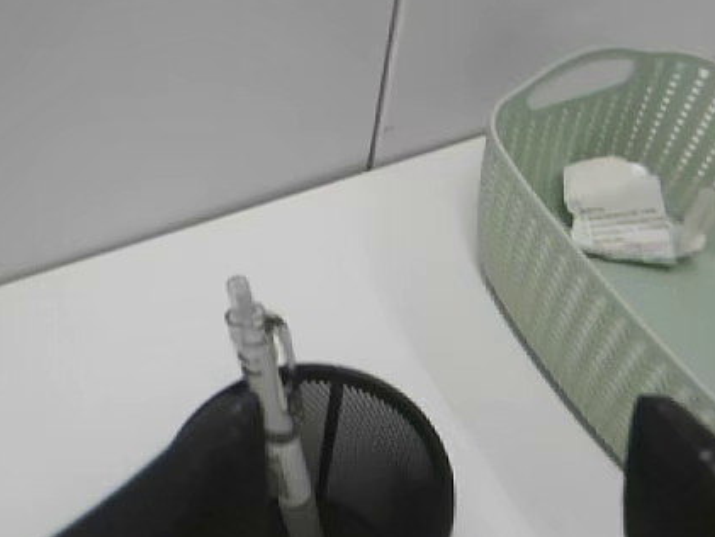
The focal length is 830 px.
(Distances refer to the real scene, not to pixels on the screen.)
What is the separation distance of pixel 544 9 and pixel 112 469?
0.973 feet

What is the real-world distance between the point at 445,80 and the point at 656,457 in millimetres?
350

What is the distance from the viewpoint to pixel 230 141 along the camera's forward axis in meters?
0.39

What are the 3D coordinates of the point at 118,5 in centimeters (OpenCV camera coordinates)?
(-8.5, -9.4, 30.3)

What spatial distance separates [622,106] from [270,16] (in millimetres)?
187

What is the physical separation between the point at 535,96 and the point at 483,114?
0.248 feet

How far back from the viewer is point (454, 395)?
1.214 ft

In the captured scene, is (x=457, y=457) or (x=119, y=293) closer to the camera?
(x=457, y=457)

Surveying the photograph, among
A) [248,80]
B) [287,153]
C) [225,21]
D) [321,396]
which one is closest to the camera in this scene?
[321,396]

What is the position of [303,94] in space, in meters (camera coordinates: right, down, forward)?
(-0.025, -0.080, 0.385)

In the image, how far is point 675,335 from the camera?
397 millimetres

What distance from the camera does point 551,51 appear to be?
1.494 feet

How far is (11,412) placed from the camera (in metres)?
0.34

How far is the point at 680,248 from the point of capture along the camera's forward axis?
0.41m

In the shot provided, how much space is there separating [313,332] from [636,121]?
0.659 feet

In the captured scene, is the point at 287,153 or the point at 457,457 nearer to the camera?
the point at 457,457

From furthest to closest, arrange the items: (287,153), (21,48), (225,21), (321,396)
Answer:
(287,153)
(225,21)
(21,48)
(321,396)

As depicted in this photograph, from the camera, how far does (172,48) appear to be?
0.33 metres

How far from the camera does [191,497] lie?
0.09 meters

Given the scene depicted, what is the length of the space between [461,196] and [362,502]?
0.640 feet

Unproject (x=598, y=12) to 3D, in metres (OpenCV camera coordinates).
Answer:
(0.133, -0.141, 0.447)

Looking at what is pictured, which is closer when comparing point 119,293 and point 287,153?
point 119,293

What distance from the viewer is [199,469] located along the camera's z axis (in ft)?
0.32
